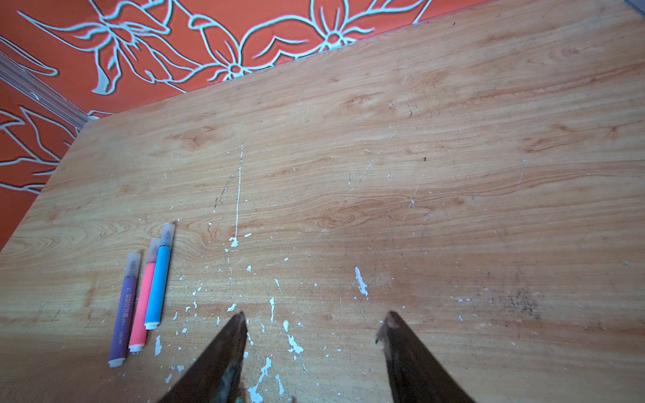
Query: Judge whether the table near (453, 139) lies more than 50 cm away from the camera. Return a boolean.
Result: False
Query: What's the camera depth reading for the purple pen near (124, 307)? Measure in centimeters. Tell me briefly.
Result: Roughly 29.8 cm.
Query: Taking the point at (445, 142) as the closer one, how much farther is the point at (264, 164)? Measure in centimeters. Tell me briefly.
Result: Close to 7.6 cm.
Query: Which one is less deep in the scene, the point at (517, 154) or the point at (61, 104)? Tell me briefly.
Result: Going with the point at (517, 154).
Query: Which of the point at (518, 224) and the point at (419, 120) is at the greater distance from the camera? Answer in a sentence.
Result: The point at (419, 120) is more distant.
